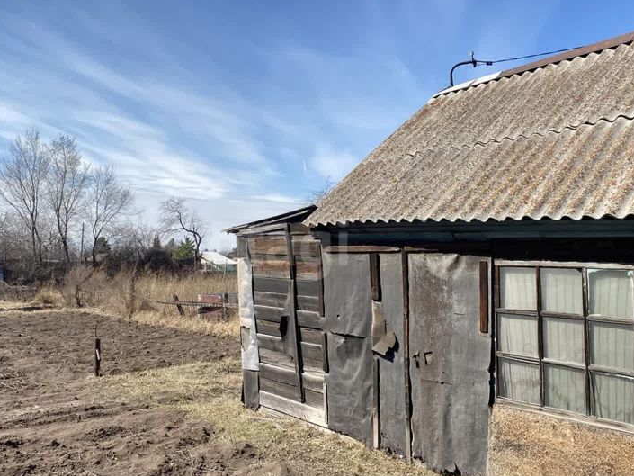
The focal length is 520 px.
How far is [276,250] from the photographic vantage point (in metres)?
6.79

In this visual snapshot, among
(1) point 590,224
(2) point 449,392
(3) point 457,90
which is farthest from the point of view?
(3) point 457,90

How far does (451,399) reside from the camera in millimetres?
4847

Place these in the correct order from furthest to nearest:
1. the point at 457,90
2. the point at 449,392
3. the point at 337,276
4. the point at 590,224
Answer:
1. the point at 457,90
2. the point at 337,276
3. the point at 449,392
4. the point at 590,224

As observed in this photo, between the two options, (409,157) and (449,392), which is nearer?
(449,392)

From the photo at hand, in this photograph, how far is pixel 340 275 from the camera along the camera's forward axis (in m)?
5.94

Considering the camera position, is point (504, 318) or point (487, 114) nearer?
point (504, 318)

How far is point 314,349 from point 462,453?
2181 mm

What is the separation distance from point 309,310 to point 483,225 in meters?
2.60

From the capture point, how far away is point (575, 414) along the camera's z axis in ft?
13.5

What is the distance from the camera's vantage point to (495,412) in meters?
4.53

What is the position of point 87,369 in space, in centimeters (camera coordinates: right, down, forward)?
(-483, 277, 1066)

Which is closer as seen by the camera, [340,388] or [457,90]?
[340,388]

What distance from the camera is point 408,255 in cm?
523

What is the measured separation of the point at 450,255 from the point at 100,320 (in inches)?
683

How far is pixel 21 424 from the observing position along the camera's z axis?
6.86 m

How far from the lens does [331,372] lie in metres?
6.17

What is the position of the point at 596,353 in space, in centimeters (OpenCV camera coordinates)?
(206, 86, 403)

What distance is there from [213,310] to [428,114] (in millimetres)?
11813

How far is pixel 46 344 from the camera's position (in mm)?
13914

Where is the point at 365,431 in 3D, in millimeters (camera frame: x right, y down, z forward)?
(526, 2122, 5754)

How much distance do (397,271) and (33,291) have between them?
2907cm

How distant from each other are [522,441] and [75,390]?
24.5ft
